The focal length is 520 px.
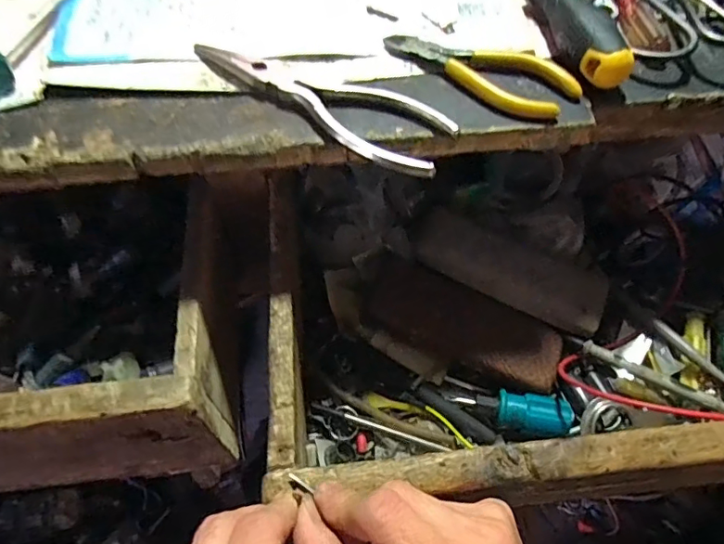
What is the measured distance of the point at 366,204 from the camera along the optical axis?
411 millimetres

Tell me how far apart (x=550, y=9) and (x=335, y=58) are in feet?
0.441

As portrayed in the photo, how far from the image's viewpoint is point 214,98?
28.8 cm

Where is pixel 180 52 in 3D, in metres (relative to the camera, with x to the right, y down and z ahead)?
(-0.104, -0.126, 0.302)

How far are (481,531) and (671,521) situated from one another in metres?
0.758

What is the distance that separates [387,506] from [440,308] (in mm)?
193

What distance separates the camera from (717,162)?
1.376 ft

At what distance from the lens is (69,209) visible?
1.231 ft

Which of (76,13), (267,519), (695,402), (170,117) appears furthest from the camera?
(695,402)

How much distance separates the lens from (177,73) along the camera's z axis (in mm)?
295

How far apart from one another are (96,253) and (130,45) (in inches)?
5.71

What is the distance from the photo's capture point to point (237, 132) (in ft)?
0.903

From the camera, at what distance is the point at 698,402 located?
35.5cm

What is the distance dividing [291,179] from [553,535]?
0.763 metres

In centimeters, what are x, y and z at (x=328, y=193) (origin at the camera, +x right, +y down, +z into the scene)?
(-2.6, -6.2, 41.4)

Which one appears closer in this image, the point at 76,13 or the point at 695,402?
the point at 76,13

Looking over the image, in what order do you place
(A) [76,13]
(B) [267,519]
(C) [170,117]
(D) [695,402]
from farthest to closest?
(D) [695,402] > (A) [76,13] > (C) [170,117] > (B) [267,519]

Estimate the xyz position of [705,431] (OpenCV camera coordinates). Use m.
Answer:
(0.185, 0.086, 0.277)

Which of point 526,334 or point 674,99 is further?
point 526,334

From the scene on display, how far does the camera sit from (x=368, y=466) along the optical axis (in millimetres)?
271

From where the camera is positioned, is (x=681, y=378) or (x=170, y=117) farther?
(x=681, y=378)

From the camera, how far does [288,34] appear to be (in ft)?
1.032

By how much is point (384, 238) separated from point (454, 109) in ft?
0.467
